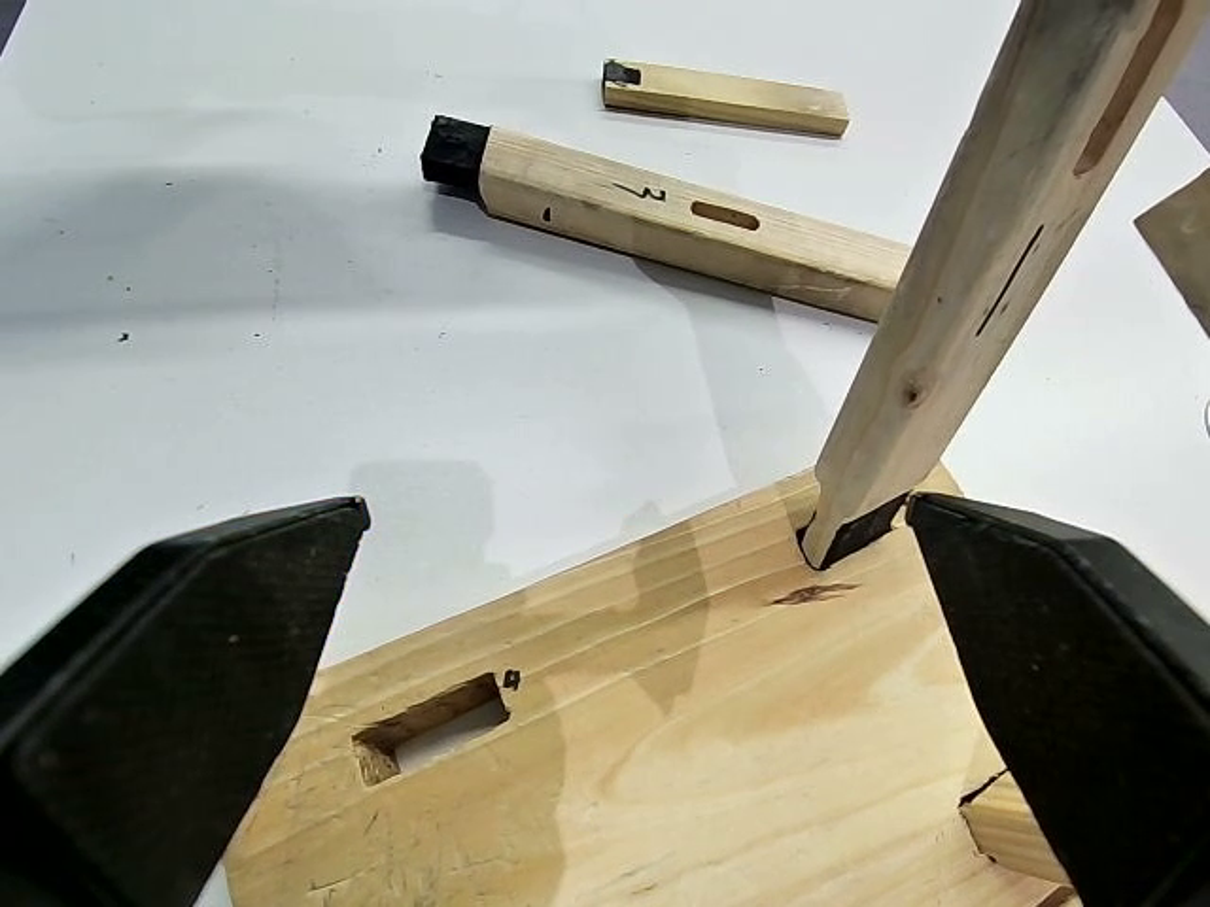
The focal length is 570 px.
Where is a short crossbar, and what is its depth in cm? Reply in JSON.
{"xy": [728, 99], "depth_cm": 30.2}
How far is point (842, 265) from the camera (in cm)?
24.7
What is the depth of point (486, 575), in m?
0.192
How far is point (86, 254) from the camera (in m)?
0.220
